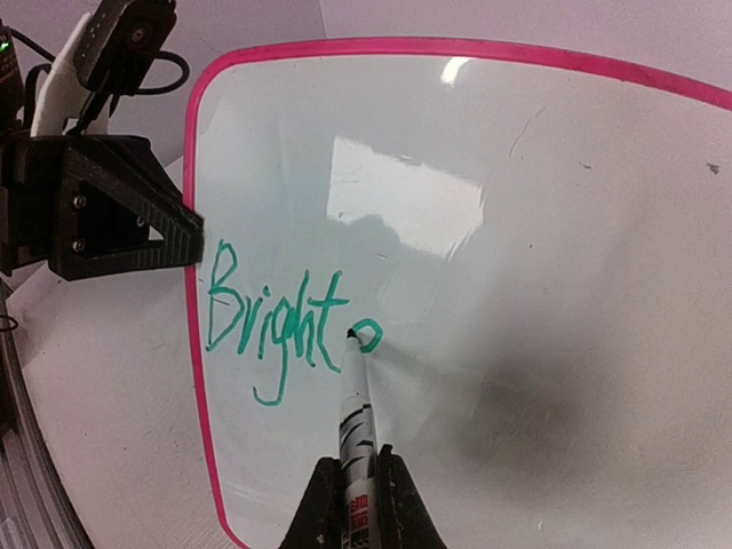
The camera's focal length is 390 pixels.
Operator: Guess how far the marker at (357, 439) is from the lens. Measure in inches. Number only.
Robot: 3.8
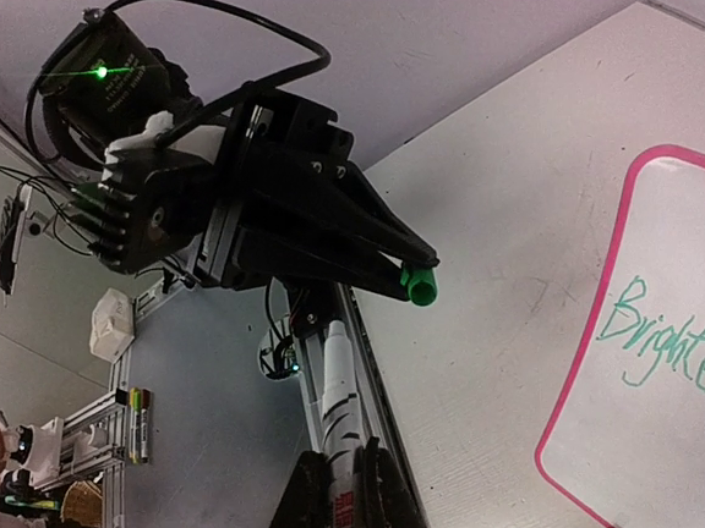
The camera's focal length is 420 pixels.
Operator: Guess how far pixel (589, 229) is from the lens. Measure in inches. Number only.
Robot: 16.6
